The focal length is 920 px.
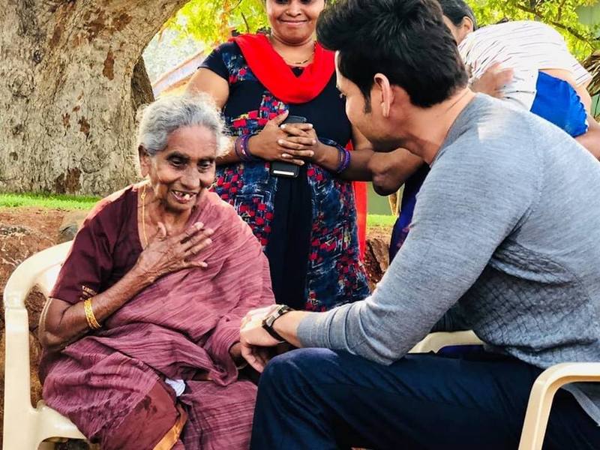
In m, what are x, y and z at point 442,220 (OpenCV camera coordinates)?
(0.35, -0.01, 2.26)

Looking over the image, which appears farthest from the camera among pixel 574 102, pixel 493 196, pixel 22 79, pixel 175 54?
pixel 175 54

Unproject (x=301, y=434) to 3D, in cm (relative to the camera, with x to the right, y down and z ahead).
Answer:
(0, 55, 245)

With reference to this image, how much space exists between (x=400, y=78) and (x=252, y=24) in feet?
32.3

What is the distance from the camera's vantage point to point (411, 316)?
232cm

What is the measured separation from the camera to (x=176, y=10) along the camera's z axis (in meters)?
7.83

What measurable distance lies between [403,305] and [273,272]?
71.0 inches

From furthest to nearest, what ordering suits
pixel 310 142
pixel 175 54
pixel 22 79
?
pixel 175 54
pixel 22 79
pixel 310 142

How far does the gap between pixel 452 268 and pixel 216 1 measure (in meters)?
10.0

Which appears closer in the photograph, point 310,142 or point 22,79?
point 310,142

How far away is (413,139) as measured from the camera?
101 inches

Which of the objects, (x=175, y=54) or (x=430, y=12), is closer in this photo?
(x=430, y=12)

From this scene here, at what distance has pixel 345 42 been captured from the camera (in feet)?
8.24

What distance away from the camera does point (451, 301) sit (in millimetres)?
2303

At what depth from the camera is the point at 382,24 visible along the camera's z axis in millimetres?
2447

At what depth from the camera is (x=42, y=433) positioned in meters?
3.16

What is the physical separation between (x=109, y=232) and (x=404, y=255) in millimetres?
1345

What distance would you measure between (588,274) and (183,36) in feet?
38.6

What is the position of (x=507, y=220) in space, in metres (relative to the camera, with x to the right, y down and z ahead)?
(0.51, -0.01, 2.26)

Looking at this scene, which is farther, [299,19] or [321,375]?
[299,19]

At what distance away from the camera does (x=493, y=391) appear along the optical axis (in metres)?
2.45

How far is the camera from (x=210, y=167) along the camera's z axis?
134 inches

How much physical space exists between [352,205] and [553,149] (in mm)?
1928
